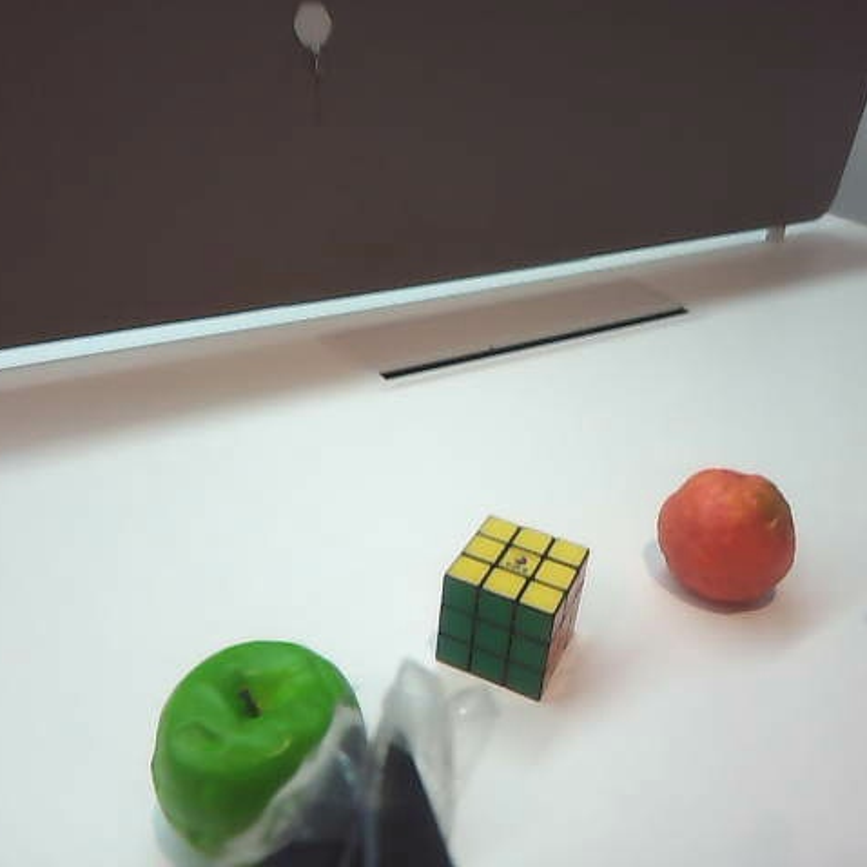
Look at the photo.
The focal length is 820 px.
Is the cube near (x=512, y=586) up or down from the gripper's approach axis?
down
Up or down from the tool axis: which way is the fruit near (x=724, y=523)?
down
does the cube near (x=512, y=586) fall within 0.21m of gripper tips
no
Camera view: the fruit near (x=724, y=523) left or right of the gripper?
right
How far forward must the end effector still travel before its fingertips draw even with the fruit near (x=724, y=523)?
11.9in
